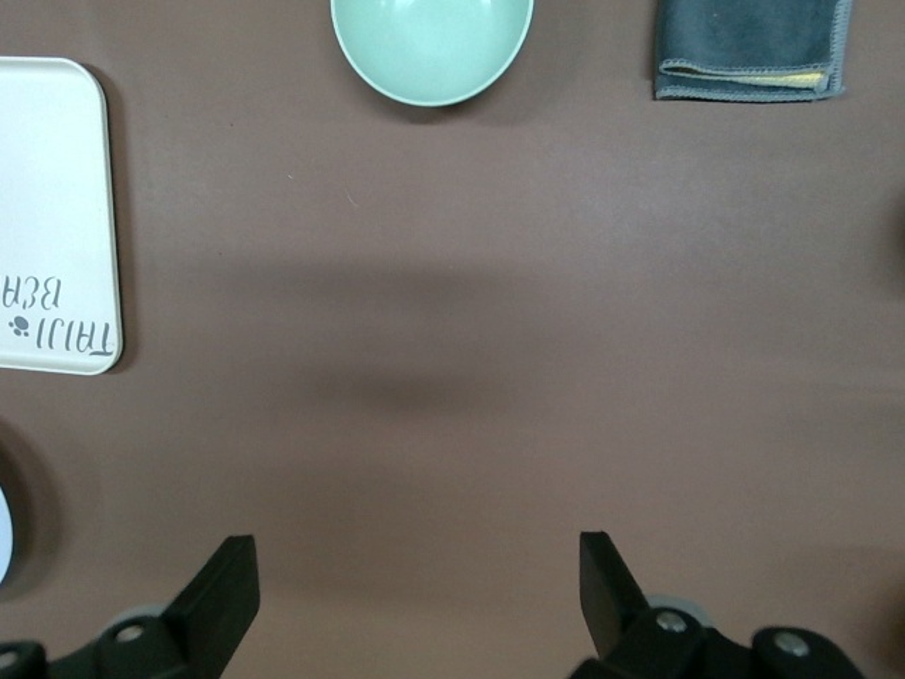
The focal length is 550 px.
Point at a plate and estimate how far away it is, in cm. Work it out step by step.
Location: (61, 326)
Endpoints: (60, 58), (60, 371)
Size in pixels = 371 - 58 = 313 px
Physical size ≈ 26.9 cm
Distance = focal length × physical size / size in pixels = 550 × 26.9 / 313 = 47.3 cm
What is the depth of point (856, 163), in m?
0.384
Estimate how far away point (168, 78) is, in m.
0.440
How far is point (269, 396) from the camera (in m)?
0.482
